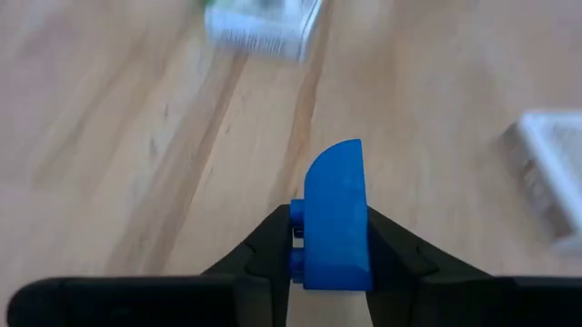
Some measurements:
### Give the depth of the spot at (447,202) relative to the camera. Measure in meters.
It's roughly 0.144 m from the lens.

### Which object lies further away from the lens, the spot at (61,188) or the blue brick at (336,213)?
The spot at (61,188) is more distant.

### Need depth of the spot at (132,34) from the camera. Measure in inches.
The depth is 7.6 in.

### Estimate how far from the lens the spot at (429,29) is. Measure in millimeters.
Looks like 213 mm.

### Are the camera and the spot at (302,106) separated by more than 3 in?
Yes.

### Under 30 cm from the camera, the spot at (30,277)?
Yes.

